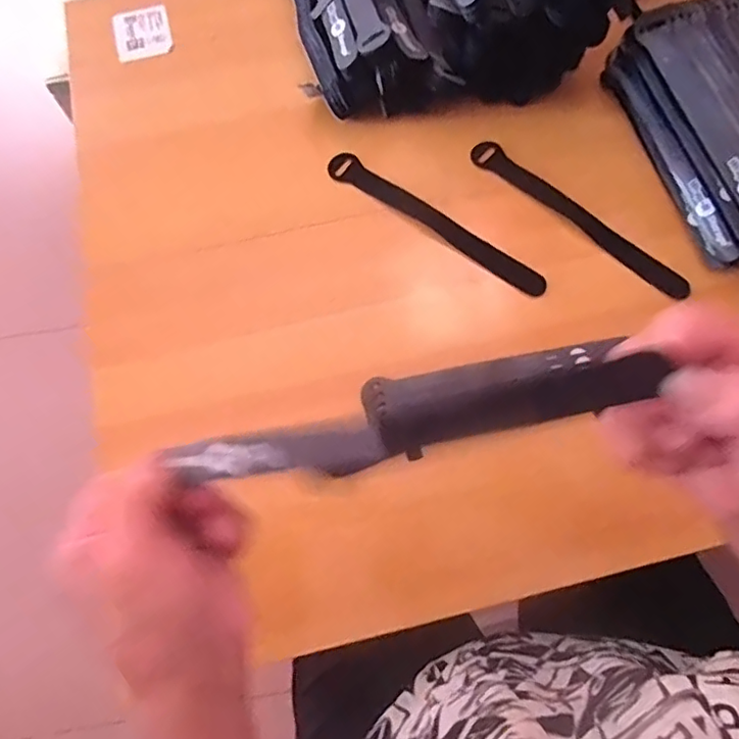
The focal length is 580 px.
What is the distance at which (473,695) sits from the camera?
1.072 ft

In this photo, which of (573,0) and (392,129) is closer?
(573,0)

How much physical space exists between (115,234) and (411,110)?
0.836 ft

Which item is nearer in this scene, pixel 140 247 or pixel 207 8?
pixel 140 247

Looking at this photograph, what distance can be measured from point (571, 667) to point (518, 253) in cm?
28.3

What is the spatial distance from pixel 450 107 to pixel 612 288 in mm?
200

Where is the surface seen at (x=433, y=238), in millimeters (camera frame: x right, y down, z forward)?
(49, -102, 451)

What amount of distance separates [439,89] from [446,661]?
1.408ft

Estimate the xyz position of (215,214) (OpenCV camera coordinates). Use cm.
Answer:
(-12.2, -12.3, 46.1)

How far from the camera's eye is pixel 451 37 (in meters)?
0.44

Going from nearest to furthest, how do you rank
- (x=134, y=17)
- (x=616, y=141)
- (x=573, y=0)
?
1. (x=573, y=0)
2. (x=616, y=141)
3. (x=134, y=17)

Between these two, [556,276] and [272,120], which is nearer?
[556,276]

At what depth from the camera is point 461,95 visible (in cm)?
47.7

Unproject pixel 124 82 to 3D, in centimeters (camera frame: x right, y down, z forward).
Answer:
(-21.3, -24.9, 50.5)

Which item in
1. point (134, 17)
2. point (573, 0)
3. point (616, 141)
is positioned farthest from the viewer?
point (134, 17)

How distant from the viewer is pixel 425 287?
44.4 centimetres

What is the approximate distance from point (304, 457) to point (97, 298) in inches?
9.85

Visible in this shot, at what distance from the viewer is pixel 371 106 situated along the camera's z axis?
0.48 metres

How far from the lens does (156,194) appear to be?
462 millimetres

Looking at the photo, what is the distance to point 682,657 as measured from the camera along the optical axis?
0.39 m

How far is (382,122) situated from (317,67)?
69 mm

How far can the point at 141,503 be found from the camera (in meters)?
0.25

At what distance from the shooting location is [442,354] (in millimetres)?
431
